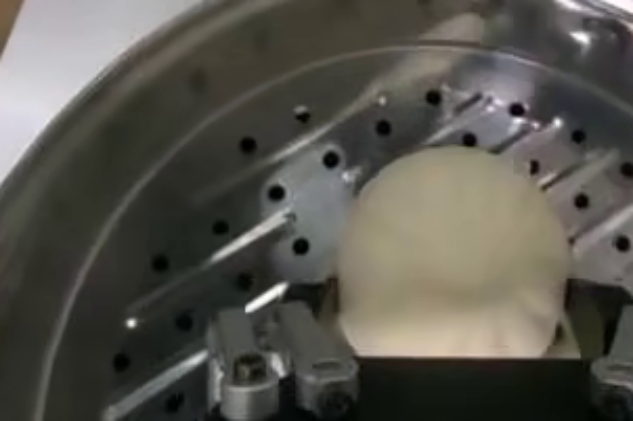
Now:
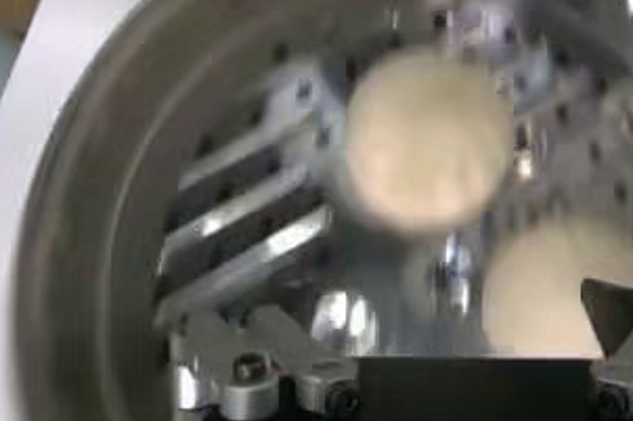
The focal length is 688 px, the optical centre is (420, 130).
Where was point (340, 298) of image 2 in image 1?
out of view
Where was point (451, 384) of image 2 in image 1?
on the gripper
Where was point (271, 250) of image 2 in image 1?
hidden
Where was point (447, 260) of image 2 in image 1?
hidden
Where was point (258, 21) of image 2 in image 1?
[222, 109]
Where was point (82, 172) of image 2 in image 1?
out of view
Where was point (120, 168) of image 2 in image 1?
[55, 301]
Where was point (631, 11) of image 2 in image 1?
out of view
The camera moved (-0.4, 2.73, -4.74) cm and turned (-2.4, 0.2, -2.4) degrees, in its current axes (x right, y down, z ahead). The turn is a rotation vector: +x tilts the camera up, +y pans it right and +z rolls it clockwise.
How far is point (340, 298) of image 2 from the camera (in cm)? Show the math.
In image 1: out of view, so can't triangulate
Estimated depth ≈ 29.8 cm
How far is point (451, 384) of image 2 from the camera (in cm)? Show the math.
In image 1: it moves with the camera, so can't triangulate
Estimated depth ≈ 15.6 cm
